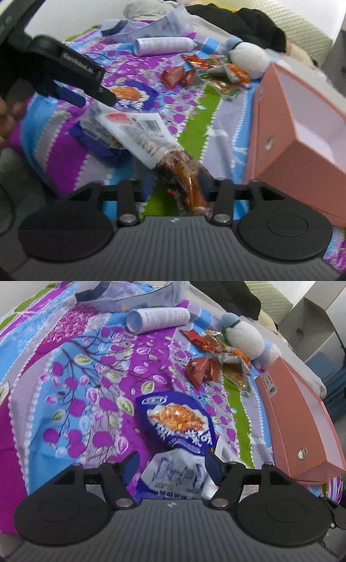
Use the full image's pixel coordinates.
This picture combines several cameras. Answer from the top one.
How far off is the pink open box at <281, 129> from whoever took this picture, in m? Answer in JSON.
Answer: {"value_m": 0.169}
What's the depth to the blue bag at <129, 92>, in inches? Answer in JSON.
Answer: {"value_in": 10.7}
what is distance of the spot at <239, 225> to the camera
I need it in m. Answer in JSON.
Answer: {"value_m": 0.050}
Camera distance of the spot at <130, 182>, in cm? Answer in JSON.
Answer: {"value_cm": 9.0}
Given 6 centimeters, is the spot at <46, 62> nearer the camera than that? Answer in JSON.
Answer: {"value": false}
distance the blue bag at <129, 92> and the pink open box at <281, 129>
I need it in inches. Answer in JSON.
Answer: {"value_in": 9.7}
